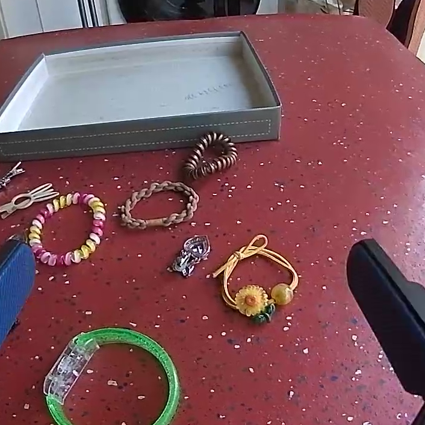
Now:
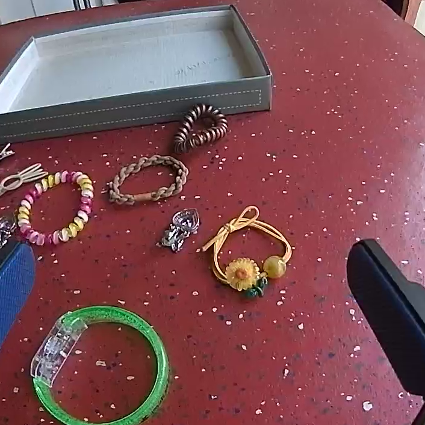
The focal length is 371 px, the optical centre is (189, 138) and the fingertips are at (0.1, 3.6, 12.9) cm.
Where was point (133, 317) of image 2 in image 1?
[145, 339]
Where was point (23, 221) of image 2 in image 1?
[35, 240]
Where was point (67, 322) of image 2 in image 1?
[80, 342]
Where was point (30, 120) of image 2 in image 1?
[41, 139]
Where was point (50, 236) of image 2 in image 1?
[62, 258]
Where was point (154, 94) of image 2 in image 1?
[166, 120]
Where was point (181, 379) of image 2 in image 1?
[191, 399]
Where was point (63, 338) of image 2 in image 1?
[76, 357]
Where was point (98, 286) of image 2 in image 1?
[110, 308]
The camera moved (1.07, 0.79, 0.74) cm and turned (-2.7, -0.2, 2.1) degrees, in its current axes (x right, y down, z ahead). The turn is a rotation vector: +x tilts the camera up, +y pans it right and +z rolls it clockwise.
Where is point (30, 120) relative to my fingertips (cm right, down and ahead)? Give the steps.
Match in image 1: (41, 139)
Lens distortion: too large to triangulate
Estimated depth ~ 32.6 cm
Right of the camera ~ -14.9 cm
Down from the camera ~ -1.7 cm
From the fingertips = (right, down, depth) - fingertips = (-14.9, -1.7, 32.6) - (0.1, 3.6, 12.9) = (-15.0, -5.3, 19.7) cm
Would the fingertips close on that exact spot? no
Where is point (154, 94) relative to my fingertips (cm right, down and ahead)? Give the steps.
Match in image 1: (166, 120)
Lens distortion: too large to triangulate
Estimated depth ~ 31.9 cm
Right of the camera = (x - centre x) * depth / focal length = (154 - 189) * 31.9 / 371 = -3.0 cm
Down from the camera = (y - centre y) * depth / focal length = (94 - 138) * 31.9 / 371 = -3.8 cm
From the fingertips = (right, down, depth) - fingertips = (-3.0, -3.8, 31.9) - (0.1, 3.6, 12.9) = (-3.1, -7.4, 19.0) cm
Would the fingertips close on that exact spot? no
